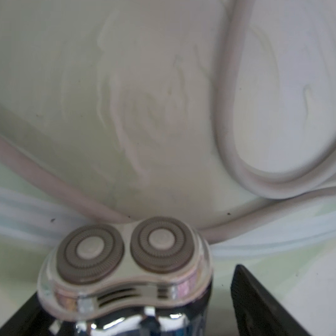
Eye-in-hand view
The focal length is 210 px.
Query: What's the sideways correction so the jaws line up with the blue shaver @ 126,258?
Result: left: 0.9 centimeters
